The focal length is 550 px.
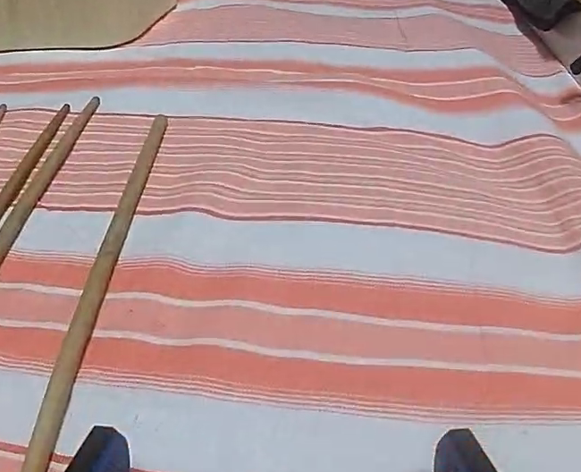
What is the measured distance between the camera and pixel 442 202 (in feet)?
0.742

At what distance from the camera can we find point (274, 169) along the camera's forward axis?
239 mm

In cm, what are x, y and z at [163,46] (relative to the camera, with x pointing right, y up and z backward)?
(-8.6, 13.0, -35.4)

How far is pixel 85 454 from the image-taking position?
0.098 meters

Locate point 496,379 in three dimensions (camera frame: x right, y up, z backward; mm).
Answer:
(64, -43, -158)

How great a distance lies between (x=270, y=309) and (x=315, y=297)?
0.016 meters

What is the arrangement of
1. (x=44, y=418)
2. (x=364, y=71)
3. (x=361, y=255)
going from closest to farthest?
(x=44, y=418), (x=361, y=255), (x=364, y=71)

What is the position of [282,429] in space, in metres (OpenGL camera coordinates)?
(-0.002, -0.053, -0.144)

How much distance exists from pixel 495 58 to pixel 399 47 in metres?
0.068

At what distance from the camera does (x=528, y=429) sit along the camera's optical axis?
0.143m

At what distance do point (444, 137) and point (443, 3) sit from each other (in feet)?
0.856

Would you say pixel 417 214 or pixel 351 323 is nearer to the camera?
pixel 351 323

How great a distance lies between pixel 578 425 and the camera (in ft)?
0.469

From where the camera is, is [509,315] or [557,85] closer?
[509,315]

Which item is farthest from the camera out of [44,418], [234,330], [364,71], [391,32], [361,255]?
[391,32]

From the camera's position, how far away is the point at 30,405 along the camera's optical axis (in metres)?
0.144

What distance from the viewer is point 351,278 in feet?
0.623

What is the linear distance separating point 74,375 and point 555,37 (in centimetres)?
38.6

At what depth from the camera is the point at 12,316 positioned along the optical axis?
0.170 meters

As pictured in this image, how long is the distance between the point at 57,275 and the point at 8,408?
0.057 metres

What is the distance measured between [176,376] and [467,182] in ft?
0.507

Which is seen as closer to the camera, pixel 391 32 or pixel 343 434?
pixel 343 434

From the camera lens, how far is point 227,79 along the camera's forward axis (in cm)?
31.1
